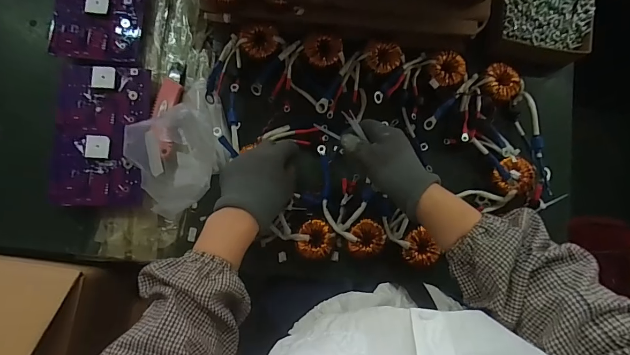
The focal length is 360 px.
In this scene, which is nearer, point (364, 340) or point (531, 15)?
point (364, 340)

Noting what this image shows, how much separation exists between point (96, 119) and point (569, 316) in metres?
0.59

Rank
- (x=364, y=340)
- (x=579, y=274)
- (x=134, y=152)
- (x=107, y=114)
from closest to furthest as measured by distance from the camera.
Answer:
(x=364, y=340) < (x=579, y=274) < (x=134, y=152) < (x=107, y=114)

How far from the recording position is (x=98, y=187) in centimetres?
50.5

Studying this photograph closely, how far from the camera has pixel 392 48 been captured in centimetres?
53.6

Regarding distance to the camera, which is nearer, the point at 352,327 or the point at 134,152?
the point at 352,327

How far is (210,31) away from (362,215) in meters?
0.36

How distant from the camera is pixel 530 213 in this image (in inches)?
13.36

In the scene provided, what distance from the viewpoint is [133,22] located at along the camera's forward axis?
0.53 metres

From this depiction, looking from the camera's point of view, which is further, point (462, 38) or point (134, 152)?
point (462, 38)

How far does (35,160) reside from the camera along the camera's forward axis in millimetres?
663

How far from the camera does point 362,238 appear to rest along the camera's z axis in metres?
0.50

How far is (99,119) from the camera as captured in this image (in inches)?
20.15

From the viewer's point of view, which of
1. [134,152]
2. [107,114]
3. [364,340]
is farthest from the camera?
[107,114]

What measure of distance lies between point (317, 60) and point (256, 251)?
0.29 metres

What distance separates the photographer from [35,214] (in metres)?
0.67

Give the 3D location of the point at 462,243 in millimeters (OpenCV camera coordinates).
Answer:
(142, 63, 346)

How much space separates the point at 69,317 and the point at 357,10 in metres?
0.56

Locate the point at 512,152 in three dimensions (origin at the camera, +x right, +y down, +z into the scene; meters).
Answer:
(0.293, -0.037, 0.534)

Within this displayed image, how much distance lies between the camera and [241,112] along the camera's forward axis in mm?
547

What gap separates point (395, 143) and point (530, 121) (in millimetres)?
270

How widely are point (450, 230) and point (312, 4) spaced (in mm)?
345

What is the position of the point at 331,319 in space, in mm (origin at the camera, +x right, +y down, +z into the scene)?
(13, 115, 292)
